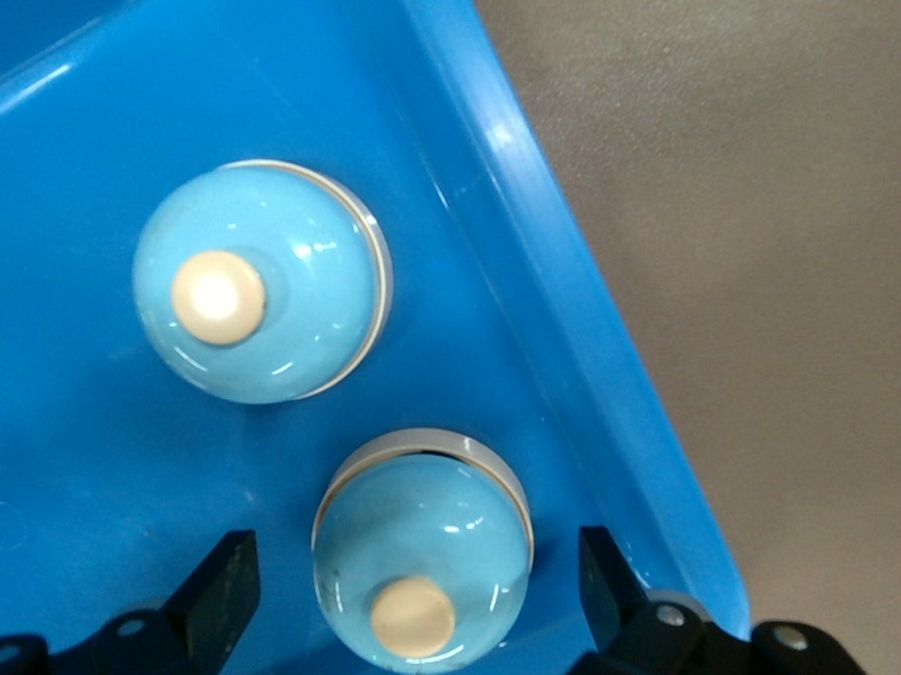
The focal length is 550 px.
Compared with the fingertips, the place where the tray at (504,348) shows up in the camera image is higher.
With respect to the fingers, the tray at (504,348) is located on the right.
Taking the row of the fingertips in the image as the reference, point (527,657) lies below it.
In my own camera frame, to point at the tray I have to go up.
